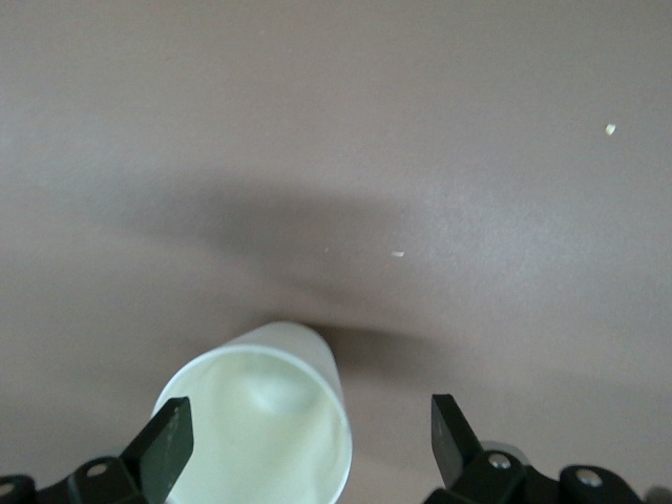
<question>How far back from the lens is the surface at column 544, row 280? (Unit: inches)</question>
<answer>8.5 in</answer>
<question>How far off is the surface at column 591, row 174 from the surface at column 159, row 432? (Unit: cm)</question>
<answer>22.8 cm</answer>
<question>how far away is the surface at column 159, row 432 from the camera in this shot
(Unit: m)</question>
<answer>0.123 m</answer>
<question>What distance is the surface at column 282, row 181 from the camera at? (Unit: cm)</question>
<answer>22.6 cm</answer>
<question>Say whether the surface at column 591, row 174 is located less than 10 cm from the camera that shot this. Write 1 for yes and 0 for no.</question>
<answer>0</answer>
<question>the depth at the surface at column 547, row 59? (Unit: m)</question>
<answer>0.210 m</answer>
